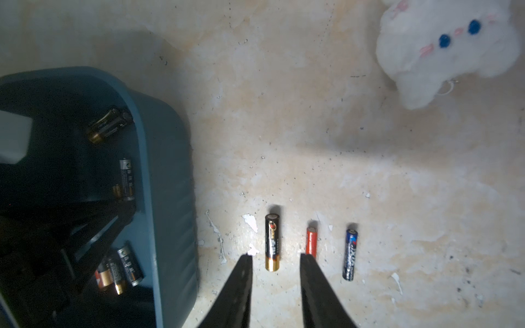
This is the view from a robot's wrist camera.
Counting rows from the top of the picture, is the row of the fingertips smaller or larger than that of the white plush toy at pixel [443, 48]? larger
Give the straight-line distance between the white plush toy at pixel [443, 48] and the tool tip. 0.155 m
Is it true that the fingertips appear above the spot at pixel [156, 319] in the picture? yes
